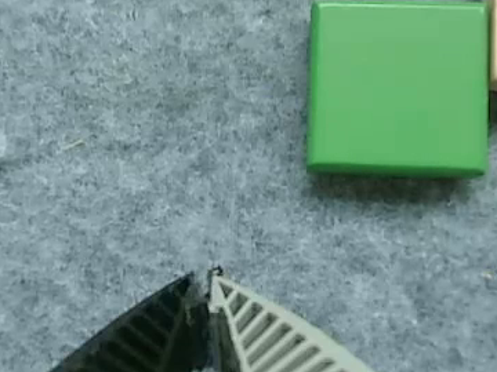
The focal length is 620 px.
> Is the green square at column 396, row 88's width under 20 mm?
no
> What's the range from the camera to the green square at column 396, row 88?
It's 4.9 in away.
